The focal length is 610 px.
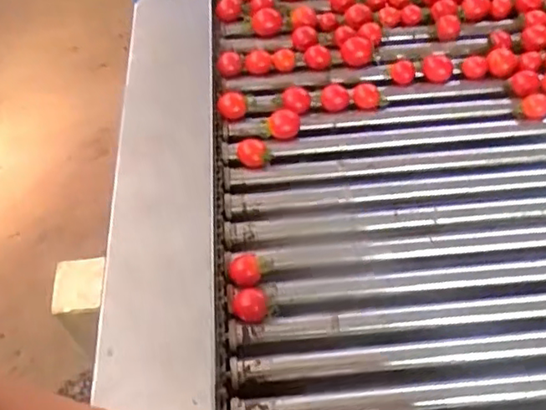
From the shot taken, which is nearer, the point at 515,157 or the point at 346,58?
the point at 515,157

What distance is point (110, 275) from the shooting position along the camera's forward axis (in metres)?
0.465

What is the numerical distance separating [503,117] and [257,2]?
294mm

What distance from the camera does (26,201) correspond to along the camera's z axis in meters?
1.572

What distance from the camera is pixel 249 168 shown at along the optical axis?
567mm

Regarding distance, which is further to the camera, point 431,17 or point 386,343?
point 431,17

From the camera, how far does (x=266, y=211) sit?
0.549 metres

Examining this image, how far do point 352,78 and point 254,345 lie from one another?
0.299 m

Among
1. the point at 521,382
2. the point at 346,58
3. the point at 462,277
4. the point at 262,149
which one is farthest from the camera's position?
the point at 346,58

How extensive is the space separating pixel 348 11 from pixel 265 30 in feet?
0.301

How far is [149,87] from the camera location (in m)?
0.597

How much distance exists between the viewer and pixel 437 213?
1.743 ft

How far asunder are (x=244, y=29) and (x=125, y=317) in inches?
14.23

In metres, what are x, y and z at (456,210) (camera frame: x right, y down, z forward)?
(0.162, 0.005, 0.533)

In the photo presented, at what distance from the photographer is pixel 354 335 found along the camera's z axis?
47.5cm

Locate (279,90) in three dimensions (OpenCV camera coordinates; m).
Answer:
(0.007, -0.116, 0.623)

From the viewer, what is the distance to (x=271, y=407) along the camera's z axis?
441 mm

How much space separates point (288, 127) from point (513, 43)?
0.832 ft

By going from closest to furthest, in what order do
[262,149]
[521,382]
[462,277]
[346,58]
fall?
1. [521,382]
2. [462,277]
3. [262,149]
4. [346,58]

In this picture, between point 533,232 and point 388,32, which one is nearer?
point 533,232

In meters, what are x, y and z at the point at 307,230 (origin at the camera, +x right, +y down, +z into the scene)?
(0.030, 0.022, 0.534)

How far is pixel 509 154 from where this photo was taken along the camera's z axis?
0.571 meters

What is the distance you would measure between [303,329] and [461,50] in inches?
14.03
